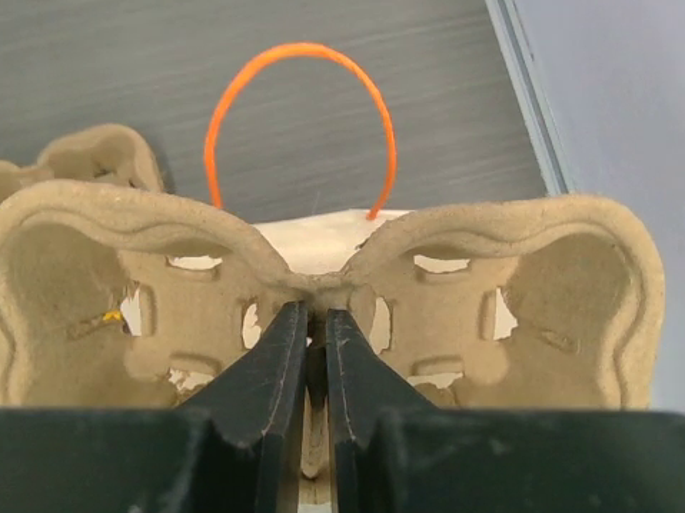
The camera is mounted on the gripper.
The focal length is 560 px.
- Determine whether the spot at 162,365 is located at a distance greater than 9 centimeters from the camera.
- Yep.
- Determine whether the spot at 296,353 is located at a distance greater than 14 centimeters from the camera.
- Nope.
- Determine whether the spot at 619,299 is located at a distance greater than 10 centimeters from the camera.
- Yep.
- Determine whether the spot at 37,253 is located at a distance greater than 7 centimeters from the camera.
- Yep.
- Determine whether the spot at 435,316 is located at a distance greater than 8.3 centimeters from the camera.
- Yep.
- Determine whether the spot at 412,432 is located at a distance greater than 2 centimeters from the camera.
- Yep.
